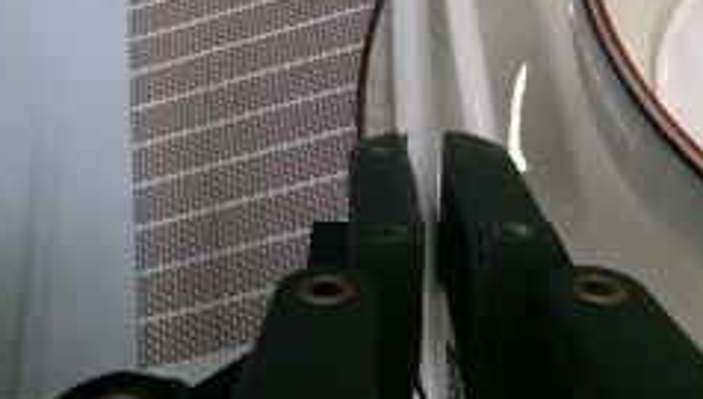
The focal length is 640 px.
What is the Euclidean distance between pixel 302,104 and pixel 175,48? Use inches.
1.9
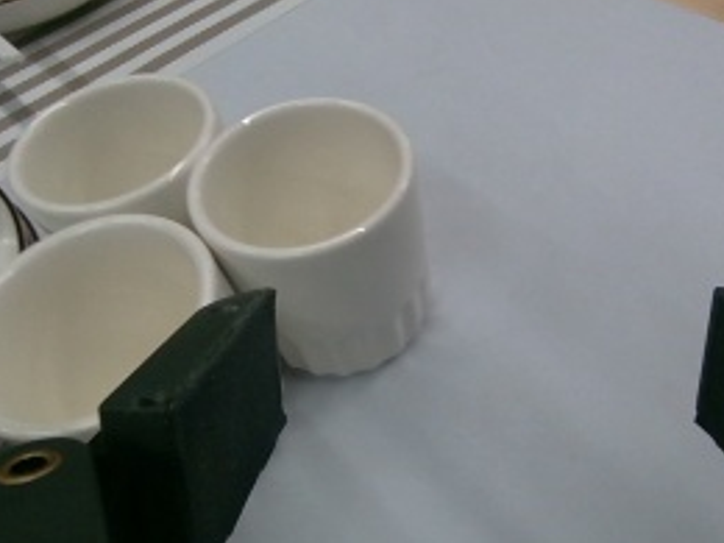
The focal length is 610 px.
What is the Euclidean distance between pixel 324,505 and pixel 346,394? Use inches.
1.4
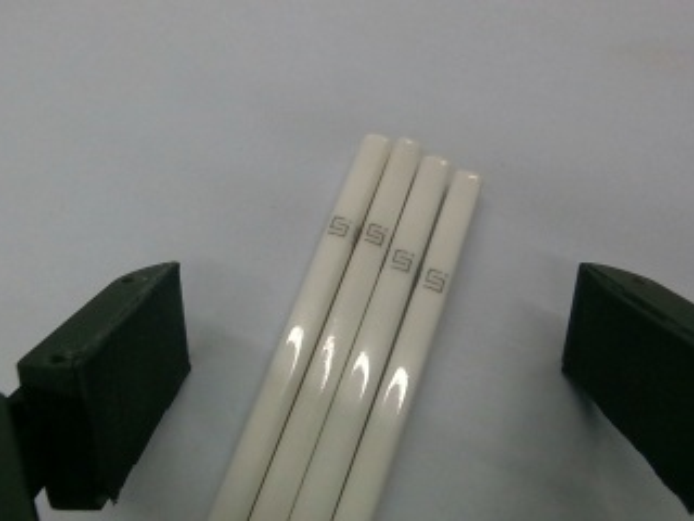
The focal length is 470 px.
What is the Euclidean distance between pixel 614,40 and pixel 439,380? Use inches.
4.9
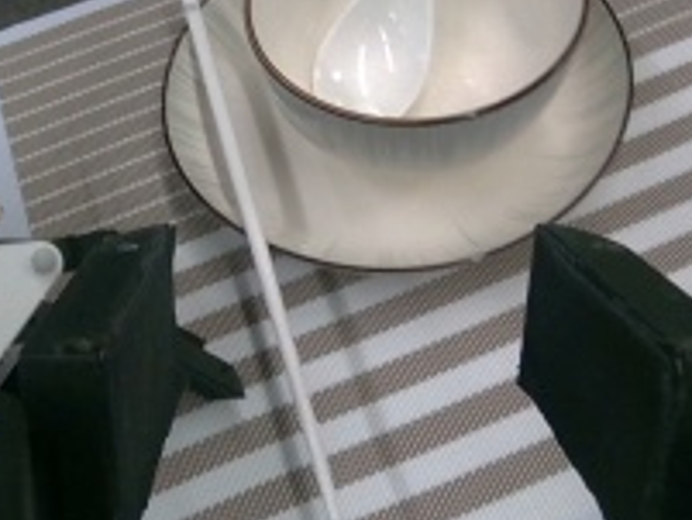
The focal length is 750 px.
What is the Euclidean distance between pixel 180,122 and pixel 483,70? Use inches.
4.7
